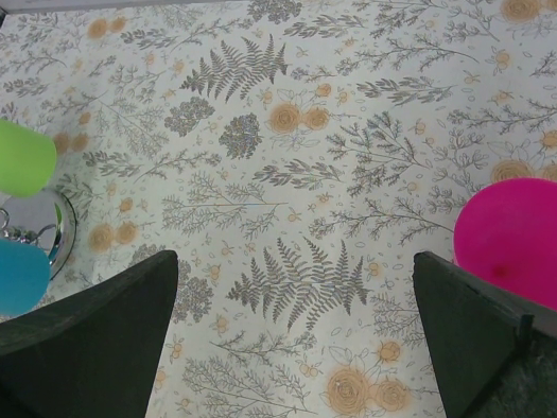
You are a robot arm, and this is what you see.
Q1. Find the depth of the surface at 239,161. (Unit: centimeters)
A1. approx. 51.7 centimeters

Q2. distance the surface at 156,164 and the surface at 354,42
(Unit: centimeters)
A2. approx. 30.0 centimeters

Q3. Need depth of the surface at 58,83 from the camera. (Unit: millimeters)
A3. approx. 676 millimeters

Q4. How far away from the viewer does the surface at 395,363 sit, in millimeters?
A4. approx. 394 millimeters

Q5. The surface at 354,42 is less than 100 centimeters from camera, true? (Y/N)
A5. Y

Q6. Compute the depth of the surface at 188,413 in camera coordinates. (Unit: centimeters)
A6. approx. 45.1 centimeters

